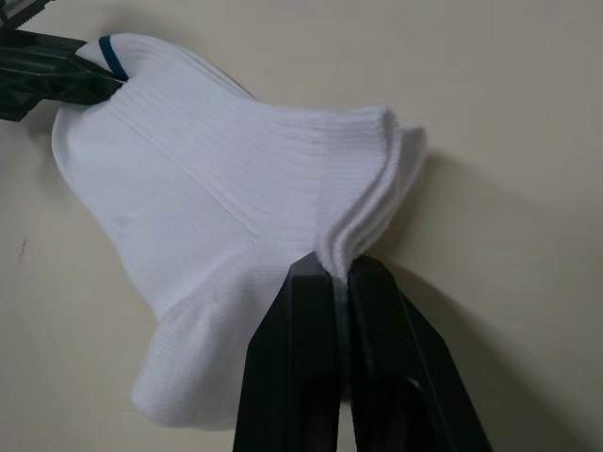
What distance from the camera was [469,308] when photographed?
3.62 inches

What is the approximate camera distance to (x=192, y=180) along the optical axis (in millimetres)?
146

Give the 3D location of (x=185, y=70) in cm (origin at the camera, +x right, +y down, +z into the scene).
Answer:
(-5.3, -7.1, 16.8)

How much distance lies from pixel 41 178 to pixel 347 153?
21.6cm

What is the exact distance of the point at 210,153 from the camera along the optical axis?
14.6 cm

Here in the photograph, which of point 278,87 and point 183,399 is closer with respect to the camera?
point 183,399

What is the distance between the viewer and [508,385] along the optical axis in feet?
0.278

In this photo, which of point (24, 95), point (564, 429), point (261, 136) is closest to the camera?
point (564, 429)

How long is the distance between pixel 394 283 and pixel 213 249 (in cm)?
7.3

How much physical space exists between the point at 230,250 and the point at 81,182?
0.103 metres

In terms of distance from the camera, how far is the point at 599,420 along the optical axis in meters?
0.076

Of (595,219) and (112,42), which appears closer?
(595,219)

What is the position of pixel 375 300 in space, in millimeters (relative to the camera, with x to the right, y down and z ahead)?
(14, 15, 70)

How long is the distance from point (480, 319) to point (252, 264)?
2.42 inches

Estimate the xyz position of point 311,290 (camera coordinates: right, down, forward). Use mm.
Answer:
(2, 13, 72)

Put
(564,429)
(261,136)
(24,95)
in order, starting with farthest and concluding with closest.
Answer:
1. (24,95)
2. (261,136)
3. (564,429)

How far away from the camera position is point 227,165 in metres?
0.139

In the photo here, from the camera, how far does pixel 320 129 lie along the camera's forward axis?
109mm

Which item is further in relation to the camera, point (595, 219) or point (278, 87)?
point (278, 87)

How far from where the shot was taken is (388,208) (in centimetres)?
9.4

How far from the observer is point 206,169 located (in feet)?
0.473

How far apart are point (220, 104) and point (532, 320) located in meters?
0.133

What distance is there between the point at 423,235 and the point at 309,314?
0.151ft
